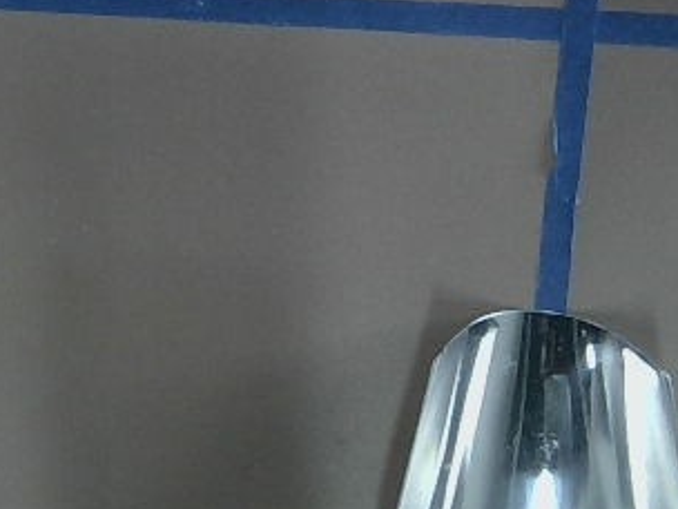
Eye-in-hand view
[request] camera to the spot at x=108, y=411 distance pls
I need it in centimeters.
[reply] That's 34.2 centimeters.
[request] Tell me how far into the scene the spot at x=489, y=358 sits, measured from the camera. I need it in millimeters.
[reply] 320 millimeters or so.
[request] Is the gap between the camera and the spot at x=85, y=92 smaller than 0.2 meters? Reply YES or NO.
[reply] NO
